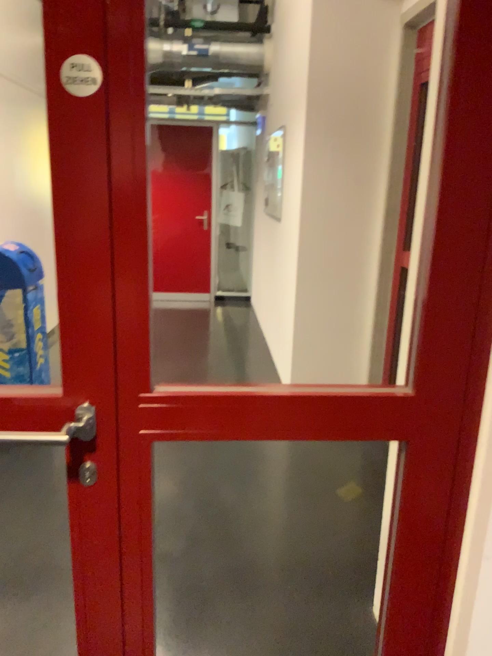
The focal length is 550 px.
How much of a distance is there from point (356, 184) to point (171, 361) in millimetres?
2042

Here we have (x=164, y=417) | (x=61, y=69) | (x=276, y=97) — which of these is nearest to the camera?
(x=61, y=69)

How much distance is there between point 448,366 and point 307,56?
2.86 m

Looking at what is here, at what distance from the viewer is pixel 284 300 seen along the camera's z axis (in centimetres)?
409

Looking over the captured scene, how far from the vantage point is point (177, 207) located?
193 cm

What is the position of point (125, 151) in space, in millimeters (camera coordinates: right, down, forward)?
(-190, -273, 859)

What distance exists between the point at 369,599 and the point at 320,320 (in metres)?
2.02

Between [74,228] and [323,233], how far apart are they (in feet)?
9.42

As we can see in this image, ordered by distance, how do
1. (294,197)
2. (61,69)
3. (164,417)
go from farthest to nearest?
(294,197) > (164,417) > (61,69)

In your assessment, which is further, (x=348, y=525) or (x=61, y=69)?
(x=348, y=525)

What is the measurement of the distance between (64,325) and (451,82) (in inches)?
29.3

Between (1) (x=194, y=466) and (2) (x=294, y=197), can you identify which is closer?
(1) (x=194, y=466)

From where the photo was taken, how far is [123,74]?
831mm

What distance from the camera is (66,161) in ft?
2.84

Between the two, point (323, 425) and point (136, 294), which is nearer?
point (136, 294)

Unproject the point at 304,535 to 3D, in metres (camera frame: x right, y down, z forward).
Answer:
(0.25, 0.91, 2.39)

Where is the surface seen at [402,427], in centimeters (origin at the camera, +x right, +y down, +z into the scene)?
(29, 19, 103)

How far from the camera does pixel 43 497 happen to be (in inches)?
100

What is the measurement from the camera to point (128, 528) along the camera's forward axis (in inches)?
40.6

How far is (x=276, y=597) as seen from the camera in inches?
79.8

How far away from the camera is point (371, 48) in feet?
11.0

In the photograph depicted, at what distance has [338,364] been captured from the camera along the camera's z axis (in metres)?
3.84

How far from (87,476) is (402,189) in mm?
2907
